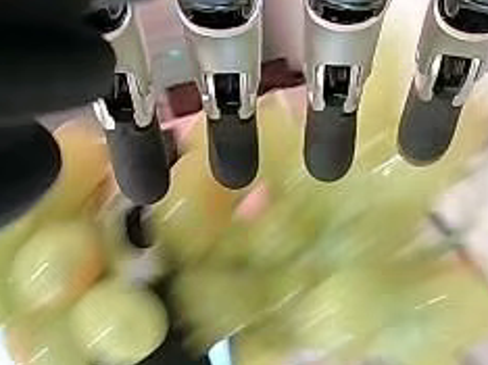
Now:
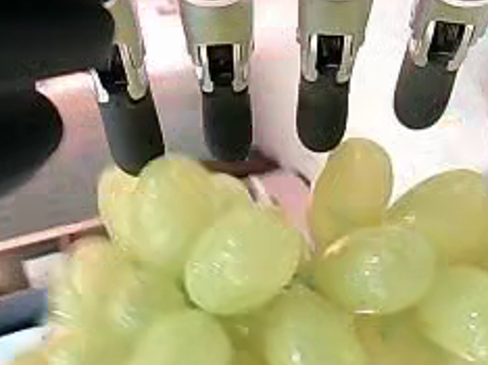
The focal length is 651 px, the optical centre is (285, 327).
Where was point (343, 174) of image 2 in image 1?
moved
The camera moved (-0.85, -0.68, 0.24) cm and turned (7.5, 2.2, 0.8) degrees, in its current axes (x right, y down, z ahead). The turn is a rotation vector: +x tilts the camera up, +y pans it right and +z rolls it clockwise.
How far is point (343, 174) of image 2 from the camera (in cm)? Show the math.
In image 1: it moved, so can't triangulate
Depth ~ 15.5 cm
